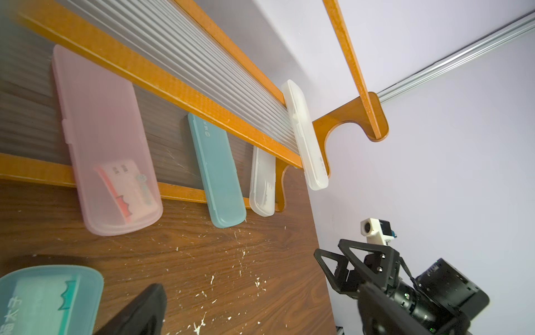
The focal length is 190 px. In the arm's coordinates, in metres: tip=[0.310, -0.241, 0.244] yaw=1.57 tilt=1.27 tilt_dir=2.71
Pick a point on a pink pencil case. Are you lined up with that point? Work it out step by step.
Pink pencil case: at (103, 124)
Going straight down, the gripper lands at: (105, 303)
Offset right in the picture: about -0.083 m
Offset up in the picture: about 0.166 m
Picture right, in the arm's axes = (cos(yaw), sin(yaw)) = (cos(1.57), sin(1.57)) = (0.001, 1.000)
Picture up, in the arm's axes = (-sin(yaw), cos(yaw)) = (-1.000, 0.001)
Move = offset right * picture right + offset up * picture up = -0.083 * (0.001, 1.000) + 0.166 * (-1.000, 0.001) = (-0.166, -0.083) m
Target = tip + move = (0.310, -0.241) + (-0.166, -0.083) = (0.144, -0.324) m
Length of the move = sqrt((-0.166)^2 + (-0.083)^2) = 0.186 m
Lined up (within 0.02 m)? 0.186 >= 0.02, so no
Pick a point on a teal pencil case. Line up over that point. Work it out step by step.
Teal pencil case: at (210, 138)
Going straight down, the gripper lands at: (105, 303)
Offset right in the picture: about 0.054 m
Offset up in the picture: about 0.250 m
Picture right, in the arm's axes = (cos(yaw), sin(yaw)) = (cos(1.57), sin(1.57)) = (0.001, 1.000)
Picture up, in the arm's axes = (-sin(yaw), cos(yaw)) = (-1.000, 0.001)
Move = offset right * picture right + offset up * picture up = 0.054 * (0.001, 1.000) + 0.250 * (-1.000, 0.001) = (-0.250, 0.054) m
Target = tip + move = (0.310, -0.241) + (-0.250, 0.054) = (0.060, -0.187) m
Length of the move = sqrt((-0.250)^2 + 0.054^2) = 0.256 m
Lined up before the move (within 0.02 m)? 0.256 >= 0.02, so no
